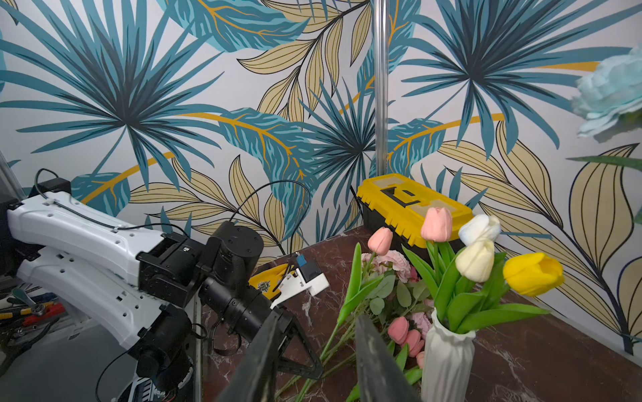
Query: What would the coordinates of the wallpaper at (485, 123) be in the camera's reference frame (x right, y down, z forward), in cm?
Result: (42.0, -17.2, 55.8)
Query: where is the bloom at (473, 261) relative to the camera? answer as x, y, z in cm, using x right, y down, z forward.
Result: (16.5, 6.2, 23.5)
